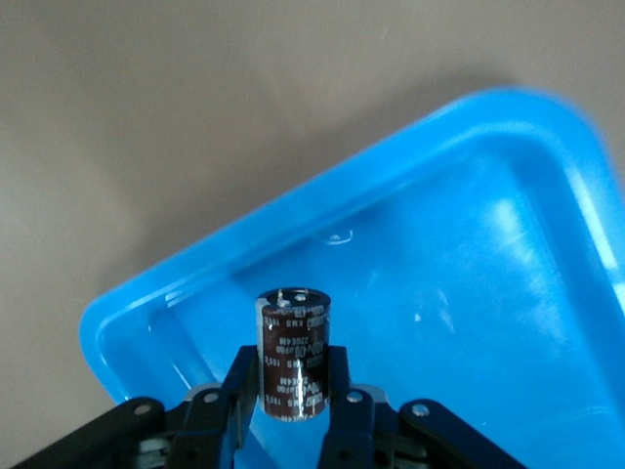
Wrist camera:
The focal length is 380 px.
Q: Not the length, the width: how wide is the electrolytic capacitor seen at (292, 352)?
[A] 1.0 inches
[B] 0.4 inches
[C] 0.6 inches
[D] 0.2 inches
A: A
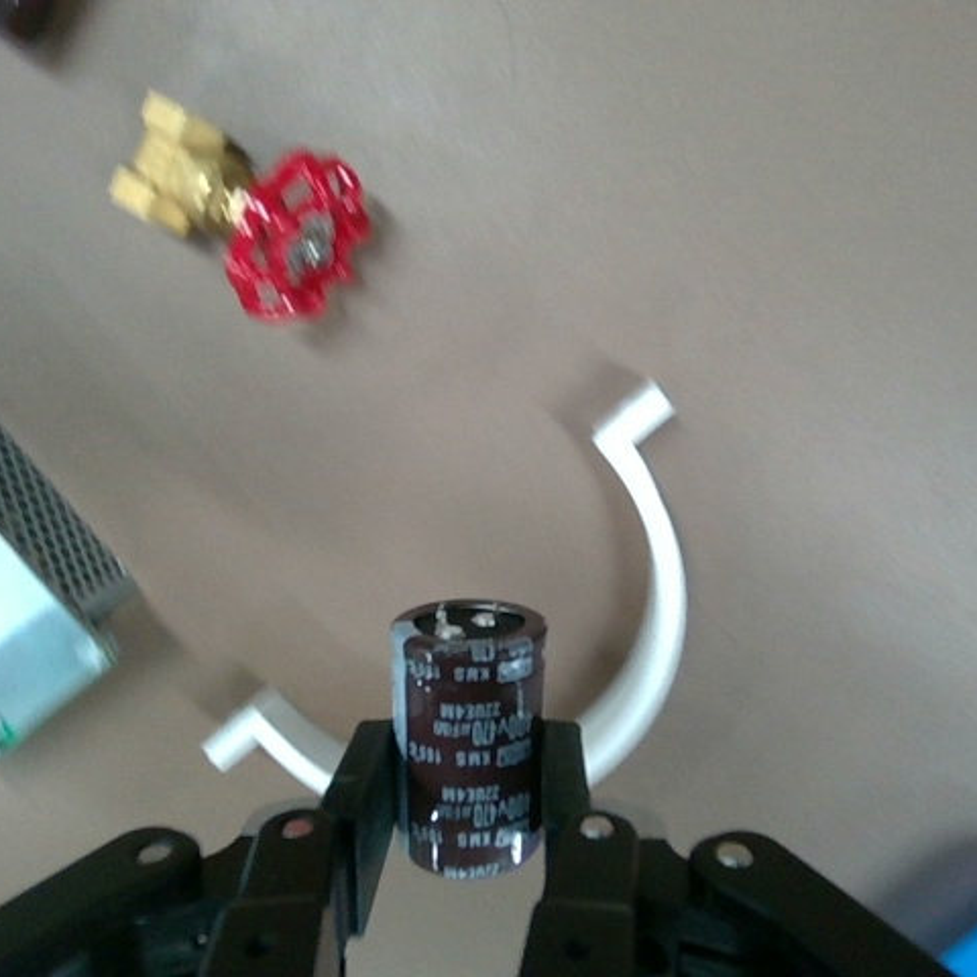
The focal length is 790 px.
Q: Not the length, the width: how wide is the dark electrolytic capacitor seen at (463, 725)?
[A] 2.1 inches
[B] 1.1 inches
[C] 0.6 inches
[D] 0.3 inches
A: B
